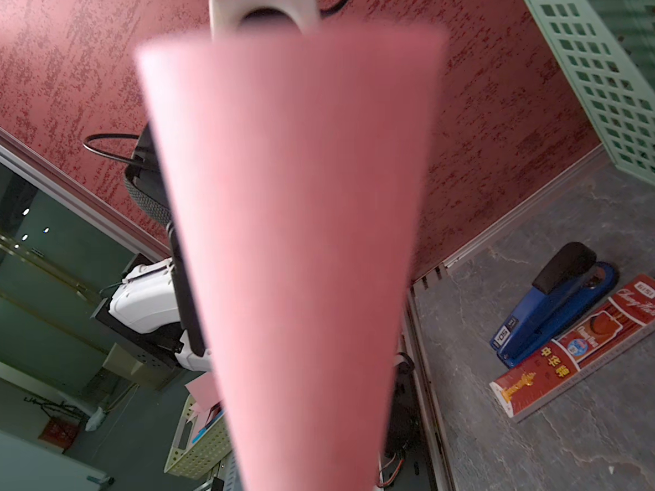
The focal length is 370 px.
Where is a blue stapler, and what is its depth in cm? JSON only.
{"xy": [574, 279], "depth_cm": 41.5}
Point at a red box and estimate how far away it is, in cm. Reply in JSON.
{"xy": [644, 305], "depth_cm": 37.0}
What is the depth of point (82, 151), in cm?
64.6
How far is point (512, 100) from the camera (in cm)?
57.1
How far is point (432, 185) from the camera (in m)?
0.655
